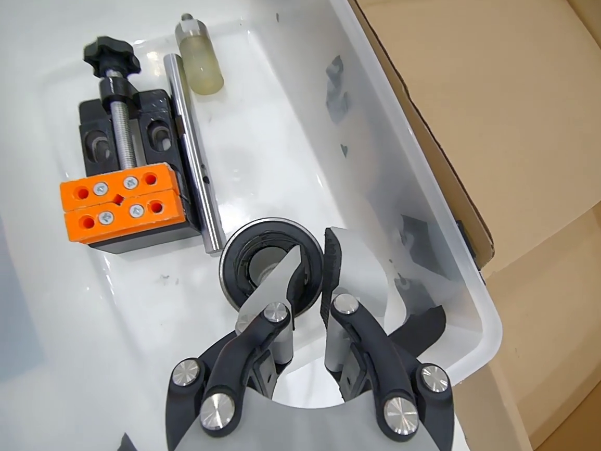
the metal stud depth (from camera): 0.18 metres.
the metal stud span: 0.06 metres.
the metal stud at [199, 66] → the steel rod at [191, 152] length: 0.07 metres.
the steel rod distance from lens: 0.18 metres.
